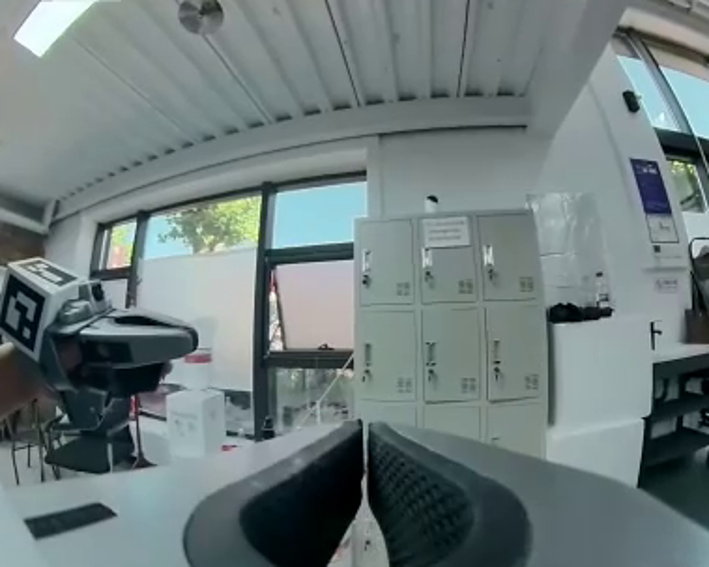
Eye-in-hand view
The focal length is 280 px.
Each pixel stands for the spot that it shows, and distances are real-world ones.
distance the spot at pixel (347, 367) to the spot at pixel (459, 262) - 122 cm.
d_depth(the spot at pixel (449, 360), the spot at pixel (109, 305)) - 102 cm.
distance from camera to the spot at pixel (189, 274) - 260 cm.
